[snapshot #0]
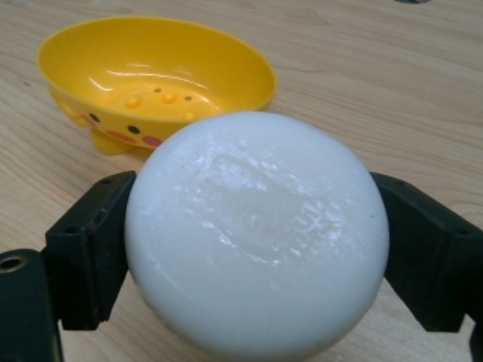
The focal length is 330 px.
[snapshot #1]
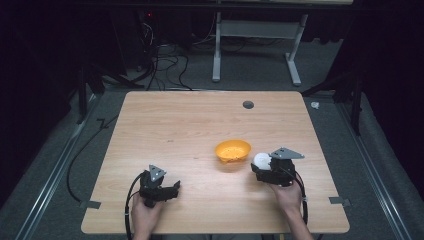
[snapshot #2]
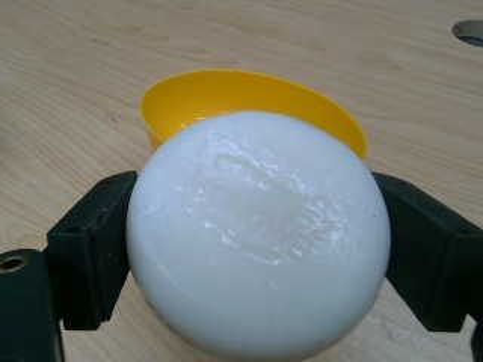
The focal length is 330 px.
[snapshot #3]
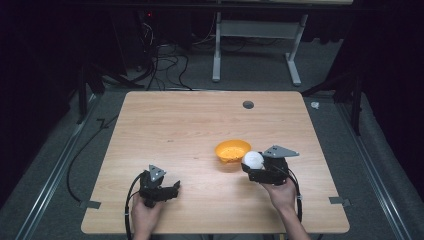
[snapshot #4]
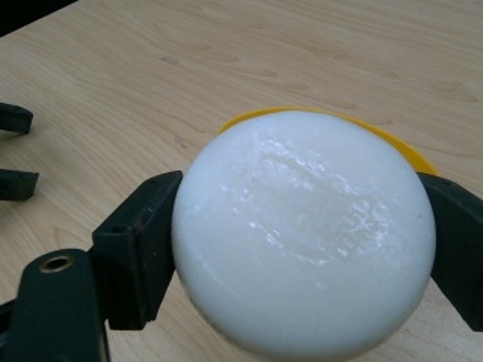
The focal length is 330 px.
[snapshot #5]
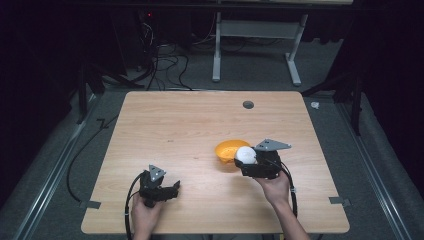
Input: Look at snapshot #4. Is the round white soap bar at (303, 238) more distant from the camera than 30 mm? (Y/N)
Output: Y
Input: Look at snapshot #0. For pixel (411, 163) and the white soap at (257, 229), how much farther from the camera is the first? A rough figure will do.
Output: Something like 126 mm.
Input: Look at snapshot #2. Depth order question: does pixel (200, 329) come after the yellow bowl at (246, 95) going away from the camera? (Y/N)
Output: N
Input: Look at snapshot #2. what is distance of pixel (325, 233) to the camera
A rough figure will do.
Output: 73 mm.
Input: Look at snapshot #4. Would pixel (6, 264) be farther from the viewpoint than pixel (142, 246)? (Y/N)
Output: Y
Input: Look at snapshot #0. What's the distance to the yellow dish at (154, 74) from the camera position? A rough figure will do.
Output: It's 197 mm away.
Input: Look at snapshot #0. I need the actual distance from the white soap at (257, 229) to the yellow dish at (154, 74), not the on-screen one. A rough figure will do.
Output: Straight line: 157 mm.
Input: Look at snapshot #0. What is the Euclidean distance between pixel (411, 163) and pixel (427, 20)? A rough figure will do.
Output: Just about 164 mm.
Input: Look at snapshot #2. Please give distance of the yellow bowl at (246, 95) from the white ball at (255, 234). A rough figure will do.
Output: 152 mm
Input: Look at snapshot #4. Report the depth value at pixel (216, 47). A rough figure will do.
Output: Its depth is about 353 mm.
